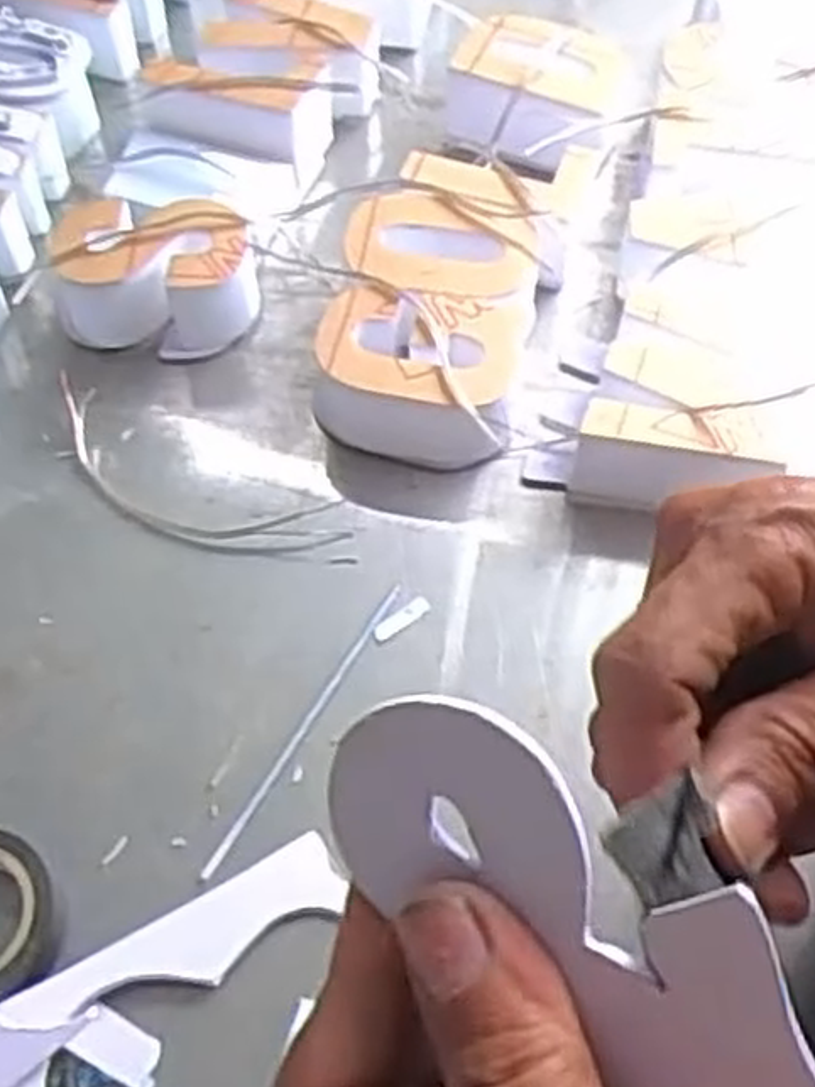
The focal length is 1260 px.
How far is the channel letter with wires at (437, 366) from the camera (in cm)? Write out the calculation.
Edge pixels: (314, 371), (521, 371)
Actual size ≈ 8.8 cm
Size in the image = 521 − 314 = 207 px
Distance from the camera = focal length × actual size / size in the image = 1260 × 8.8 / 207 = 53.6 cm
